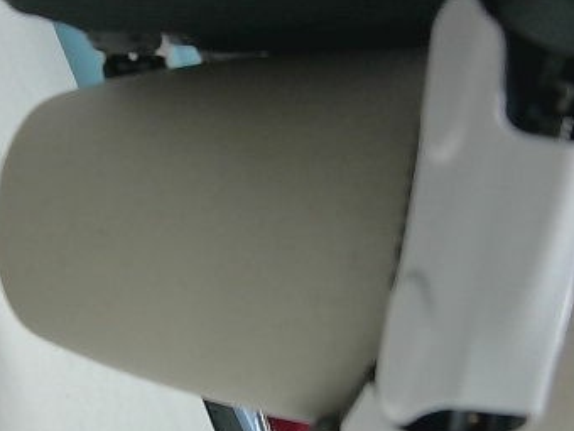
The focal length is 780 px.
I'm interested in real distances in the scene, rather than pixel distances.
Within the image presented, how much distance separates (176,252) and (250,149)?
1.9cm

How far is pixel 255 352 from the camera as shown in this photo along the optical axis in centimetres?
11.1

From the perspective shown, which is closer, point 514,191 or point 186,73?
point 514,191

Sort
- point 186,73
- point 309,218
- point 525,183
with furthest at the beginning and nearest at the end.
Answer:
point 186,73, point 309,218, point 525,183

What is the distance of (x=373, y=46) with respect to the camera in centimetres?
10.6

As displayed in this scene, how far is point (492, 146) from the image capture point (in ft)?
0.254

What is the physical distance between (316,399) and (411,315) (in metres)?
0.031

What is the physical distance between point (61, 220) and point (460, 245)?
0.071 meters

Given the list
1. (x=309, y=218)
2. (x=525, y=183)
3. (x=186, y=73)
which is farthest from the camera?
(x=186, y=73)

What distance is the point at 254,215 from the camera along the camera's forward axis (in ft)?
0.357

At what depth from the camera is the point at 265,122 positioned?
0.112 m

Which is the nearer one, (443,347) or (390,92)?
(443,347)

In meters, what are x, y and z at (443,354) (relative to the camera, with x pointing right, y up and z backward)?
(0.016, -0.015, -0.084)

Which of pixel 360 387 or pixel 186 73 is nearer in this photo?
pixel 360 387

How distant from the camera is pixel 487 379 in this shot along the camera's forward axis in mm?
83

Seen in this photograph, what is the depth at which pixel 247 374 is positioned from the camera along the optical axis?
11.4cm

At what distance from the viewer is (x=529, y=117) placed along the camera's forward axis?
77 millimetres

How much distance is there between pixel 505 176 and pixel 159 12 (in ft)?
0.151

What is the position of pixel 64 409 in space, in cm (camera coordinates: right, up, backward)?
(-8.1, -7.1, -27.6)

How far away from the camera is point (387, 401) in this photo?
90 millimetres

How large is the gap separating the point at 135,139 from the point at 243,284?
31 mm

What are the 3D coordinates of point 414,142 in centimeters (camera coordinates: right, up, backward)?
(1.6, 0.9, -10.3)
